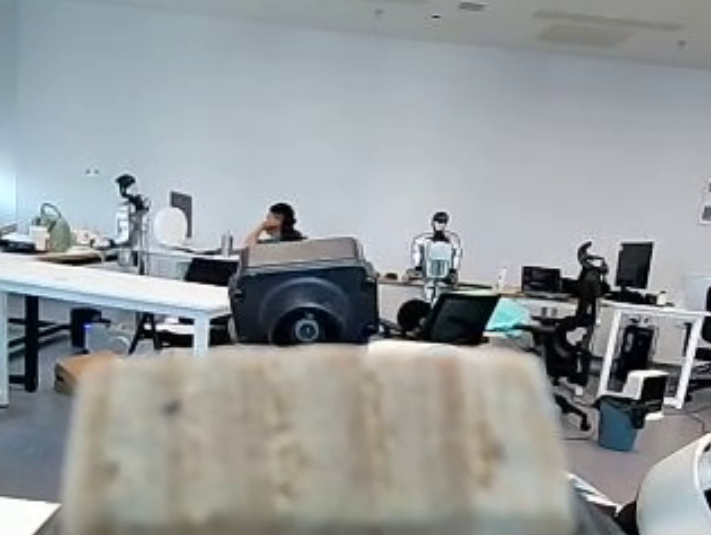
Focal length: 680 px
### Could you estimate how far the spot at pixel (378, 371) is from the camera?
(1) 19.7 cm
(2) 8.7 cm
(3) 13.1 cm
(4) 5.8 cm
(4) 5.8 cm

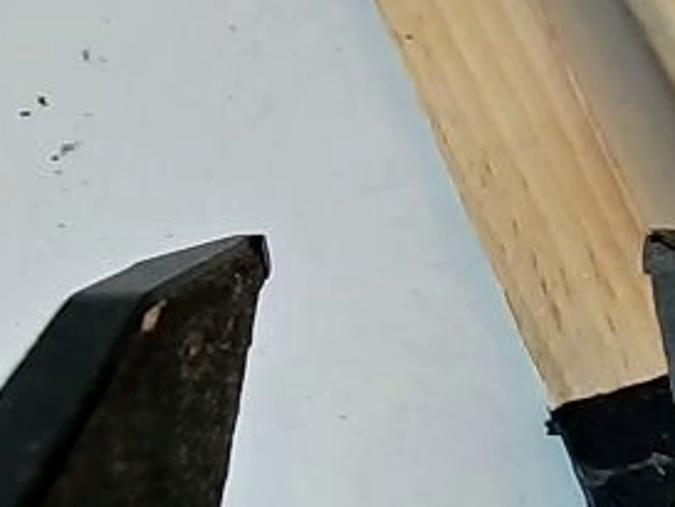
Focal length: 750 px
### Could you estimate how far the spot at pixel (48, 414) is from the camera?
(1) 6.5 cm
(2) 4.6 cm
(1) 6.5 cm

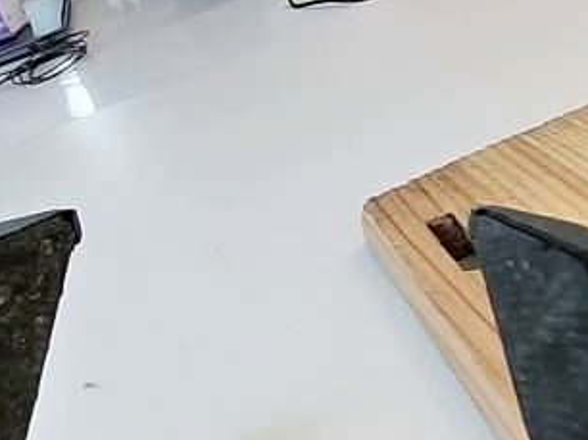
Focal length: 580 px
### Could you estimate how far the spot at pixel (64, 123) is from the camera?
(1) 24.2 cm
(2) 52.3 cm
(2) 52.3 cm

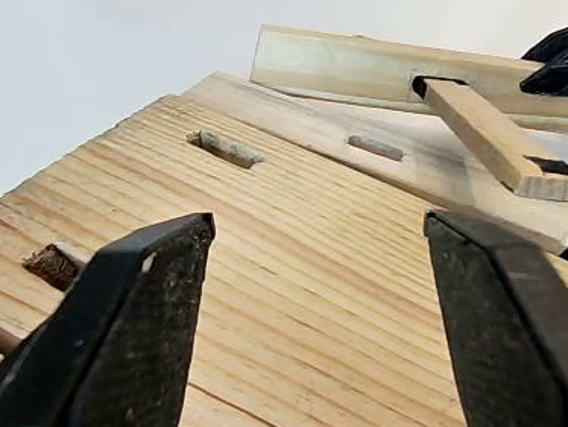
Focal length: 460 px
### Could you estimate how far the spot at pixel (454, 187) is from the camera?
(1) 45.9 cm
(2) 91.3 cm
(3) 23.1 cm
(3) 23.1 cm

